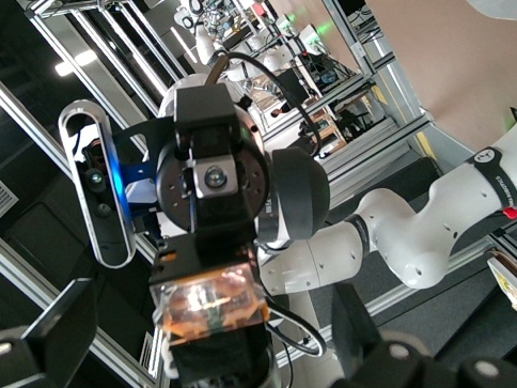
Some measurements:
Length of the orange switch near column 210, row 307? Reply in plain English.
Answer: close to 5.6 cm
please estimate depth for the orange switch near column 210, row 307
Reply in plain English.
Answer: Approximately 22.0 cm.
